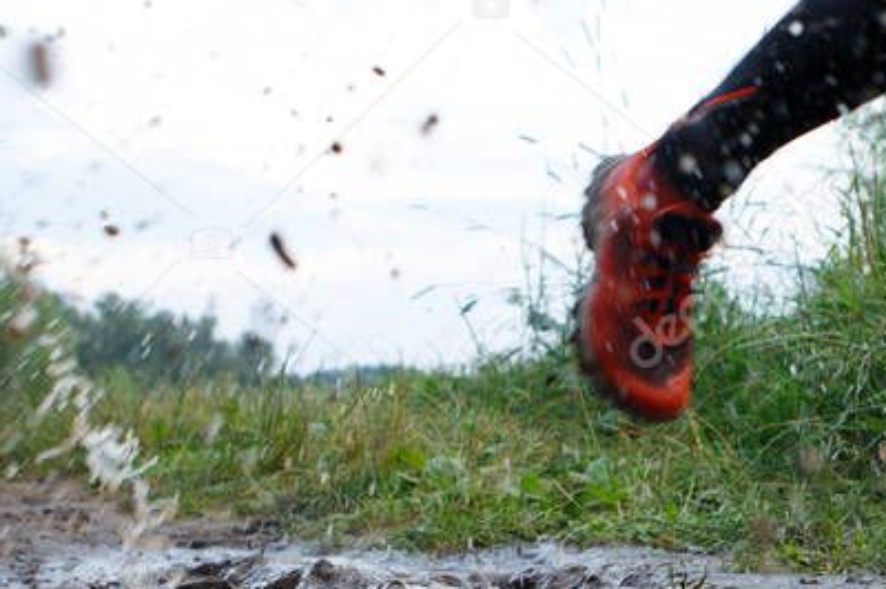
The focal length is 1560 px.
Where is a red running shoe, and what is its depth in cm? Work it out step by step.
Location: (639, 286)
Opposite edges: (639, 415), (641, 151)
Apparent span = sqrt((641 - 639)^2 + (415 - 151)^2) = 264 px
True span ≈ 26.0 cm
Distance = focal length * true span / apparent span = 1560 * 26.0 / 264 = 153.6 cm
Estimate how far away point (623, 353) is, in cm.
155.5
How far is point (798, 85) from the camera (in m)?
1.369
